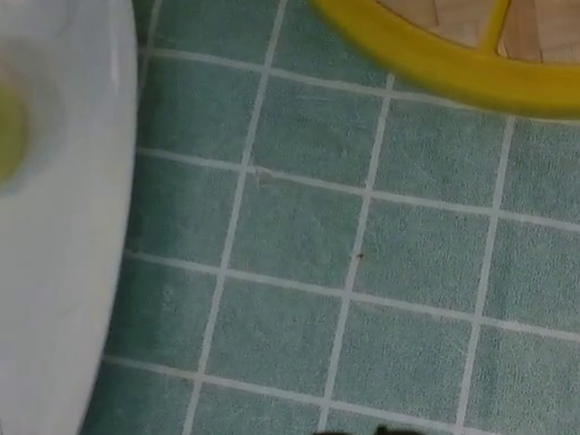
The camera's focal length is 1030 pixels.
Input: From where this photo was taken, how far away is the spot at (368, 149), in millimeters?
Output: Roughly 378 millimeters from the viewpoint.
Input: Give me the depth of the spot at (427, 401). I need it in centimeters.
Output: Maybe 35.4 centimeters.
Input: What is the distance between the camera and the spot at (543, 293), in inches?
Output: Looks like 14.0 inches.
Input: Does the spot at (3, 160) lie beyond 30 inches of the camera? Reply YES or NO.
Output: NO
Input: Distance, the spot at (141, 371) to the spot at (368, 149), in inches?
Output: 4.6 inches or so.
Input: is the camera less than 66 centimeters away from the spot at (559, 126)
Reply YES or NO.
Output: YES
